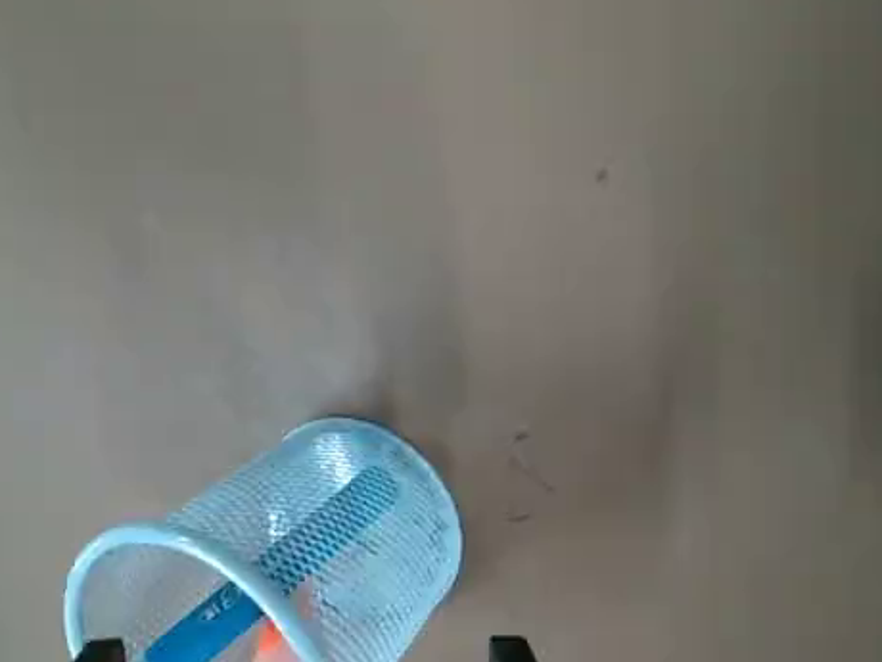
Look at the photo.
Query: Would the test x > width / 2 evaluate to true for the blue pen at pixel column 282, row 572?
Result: no
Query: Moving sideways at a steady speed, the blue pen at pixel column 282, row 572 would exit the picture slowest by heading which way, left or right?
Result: right
